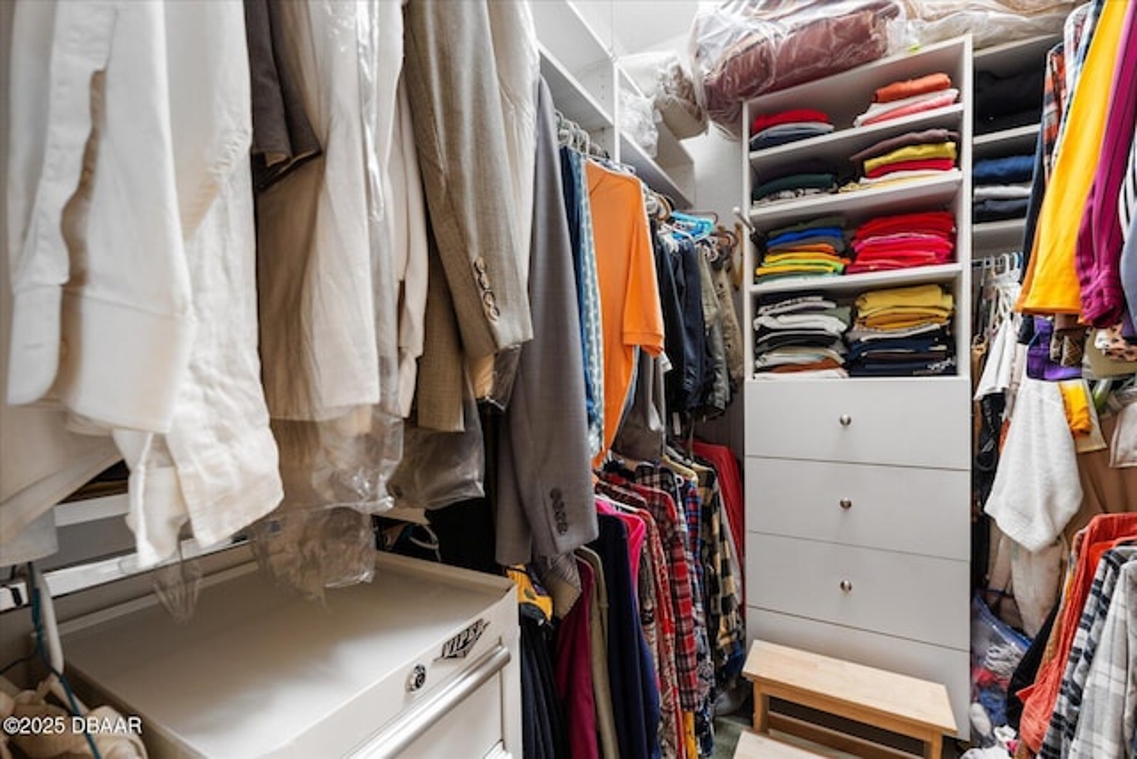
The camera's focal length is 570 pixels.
Measured across, the white shelving unit near (876,432) comes to 0.66 meters.
At its longest, the dresser drawer near (862,420) measures roughly 0.67 meters.
The actual distance between the stacked folded clothing near (908,98) and the plaid shirt near (679,585) is close to 1.54 meters.
